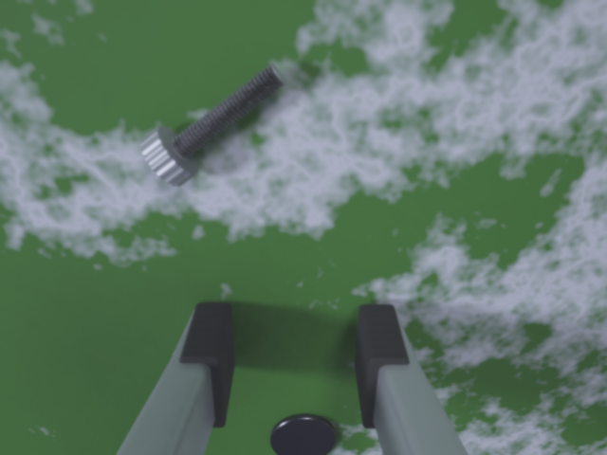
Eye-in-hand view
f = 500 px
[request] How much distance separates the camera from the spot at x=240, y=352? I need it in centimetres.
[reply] 13.6
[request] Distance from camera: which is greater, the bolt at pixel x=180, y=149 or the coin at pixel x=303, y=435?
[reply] coin
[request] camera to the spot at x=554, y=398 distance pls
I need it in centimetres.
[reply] 15.1
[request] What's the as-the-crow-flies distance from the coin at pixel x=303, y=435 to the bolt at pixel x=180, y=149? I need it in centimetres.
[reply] 9.6
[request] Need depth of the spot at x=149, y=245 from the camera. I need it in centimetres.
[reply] 11.9
